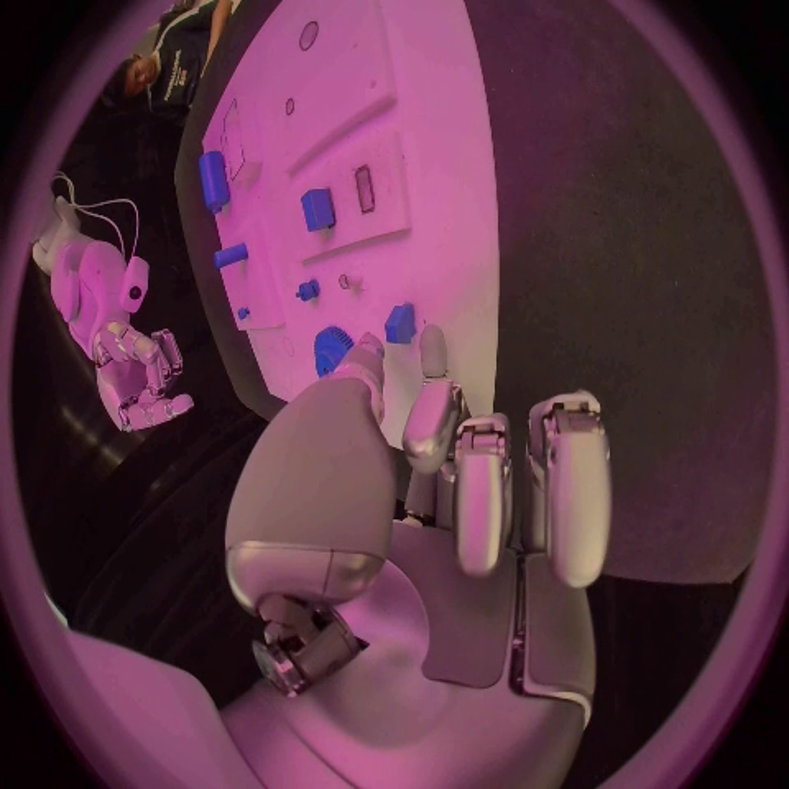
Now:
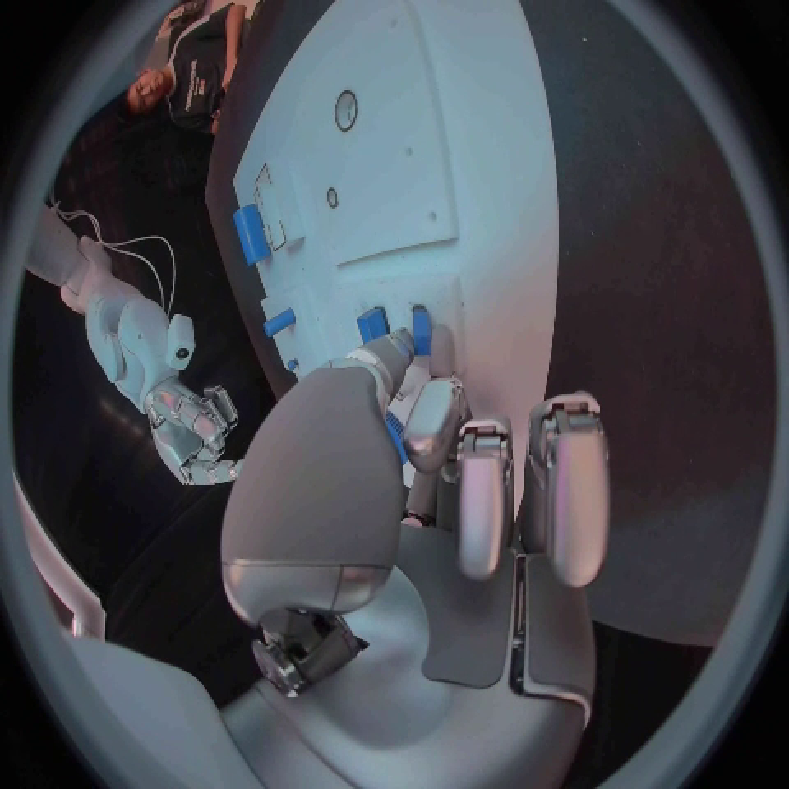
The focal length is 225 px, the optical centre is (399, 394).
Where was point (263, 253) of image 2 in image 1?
[223, 193]
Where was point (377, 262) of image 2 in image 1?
[326, 155]
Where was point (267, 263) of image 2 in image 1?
[226, 214]
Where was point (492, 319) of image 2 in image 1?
[433, 168]
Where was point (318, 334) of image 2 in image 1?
[268, 265]
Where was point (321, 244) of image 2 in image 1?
[276, 162]
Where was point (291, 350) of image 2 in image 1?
[243, 296]
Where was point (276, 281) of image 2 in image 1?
[233, 226]
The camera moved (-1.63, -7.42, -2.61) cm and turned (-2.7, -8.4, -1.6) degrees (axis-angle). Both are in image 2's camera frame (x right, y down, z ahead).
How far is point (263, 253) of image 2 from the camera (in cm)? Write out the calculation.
In image 1: (223, 193)
Lens distortion: too large to triangulate
Depth ≈ 23.4 cm
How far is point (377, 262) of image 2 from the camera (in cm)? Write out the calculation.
In image 1: (326, 155)
Lens distortion: too large to triangulate
Depth ≈ 15.2 cm
